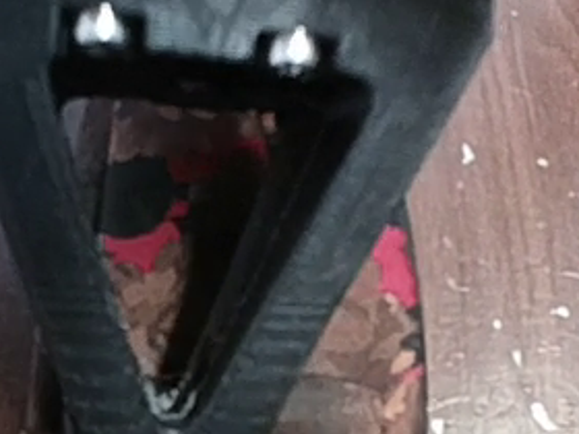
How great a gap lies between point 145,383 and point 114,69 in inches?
1.52

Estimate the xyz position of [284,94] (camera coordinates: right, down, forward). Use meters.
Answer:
(-0.001, -0.015, 0.085)

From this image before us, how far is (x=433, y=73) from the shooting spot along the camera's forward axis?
7.7 cm

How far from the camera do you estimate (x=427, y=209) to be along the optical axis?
15.3 cm

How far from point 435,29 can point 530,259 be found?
3.35 inches

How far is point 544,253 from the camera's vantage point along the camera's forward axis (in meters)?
0.148

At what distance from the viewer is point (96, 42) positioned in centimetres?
6.7

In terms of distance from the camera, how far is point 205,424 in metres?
0.084

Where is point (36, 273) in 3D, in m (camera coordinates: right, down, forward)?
(-0.028, 0.006, 0.073)

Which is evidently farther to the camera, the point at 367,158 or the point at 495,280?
the point at 495,280

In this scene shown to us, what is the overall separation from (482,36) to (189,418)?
59 millimetres

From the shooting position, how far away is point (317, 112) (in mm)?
88

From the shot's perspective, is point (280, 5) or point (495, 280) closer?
point (280, 5)

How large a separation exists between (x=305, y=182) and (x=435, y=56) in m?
0.022

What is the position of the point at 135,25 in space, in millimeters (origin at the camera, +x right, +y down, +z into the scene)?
(-15, -19, 67)

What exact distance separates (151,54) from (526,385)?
9.5 cm

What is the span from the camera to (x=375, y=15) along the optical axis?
73mm

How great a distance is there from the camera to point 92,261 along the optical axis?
74 millimetres

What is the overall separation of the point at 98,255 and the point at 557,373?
95mm

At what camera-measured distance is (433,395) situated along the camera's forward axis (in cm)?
12.3
